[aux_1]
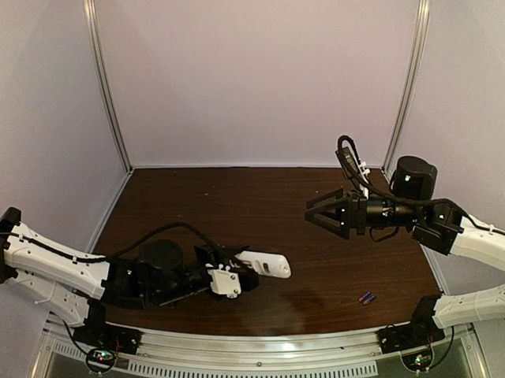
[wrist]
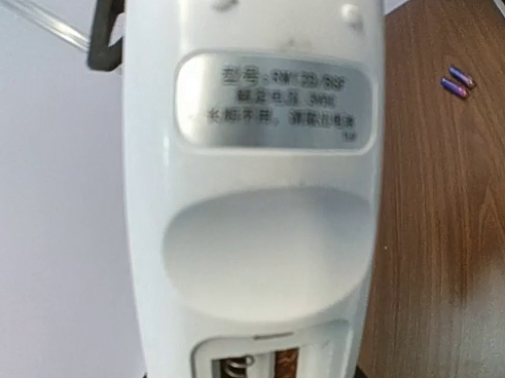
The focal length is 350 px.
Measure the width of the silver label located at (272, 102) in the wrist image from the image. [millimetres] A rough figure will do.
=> 14
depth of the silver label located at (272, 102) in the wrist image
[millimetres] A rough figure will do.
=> 50
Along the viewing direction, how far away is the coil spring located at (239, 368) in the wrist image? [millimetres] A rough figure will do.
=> 64
